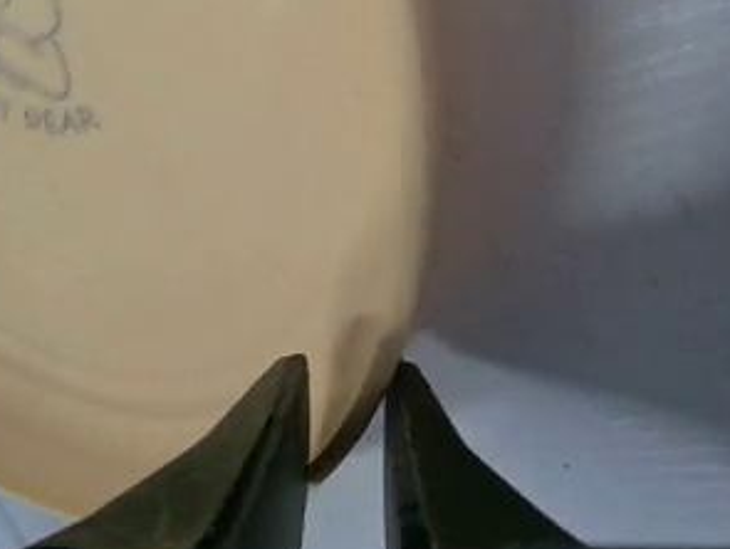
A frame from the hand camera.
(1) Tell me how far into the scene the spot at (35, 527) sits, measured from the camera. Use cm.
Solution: 26.5 centimetres
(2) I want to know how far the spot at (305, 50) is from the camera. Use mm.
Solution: 137 millimetres
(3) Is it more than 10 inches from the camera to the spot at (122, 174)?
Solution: No
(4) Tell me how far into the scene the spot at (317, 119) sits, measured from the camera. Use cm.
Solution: 14.2 centimetres
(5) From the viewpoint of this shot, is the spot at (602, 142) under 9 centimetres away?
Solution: No
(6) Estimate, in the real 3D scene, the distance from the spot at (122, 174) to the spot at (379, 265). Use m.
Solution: 0.050 metres
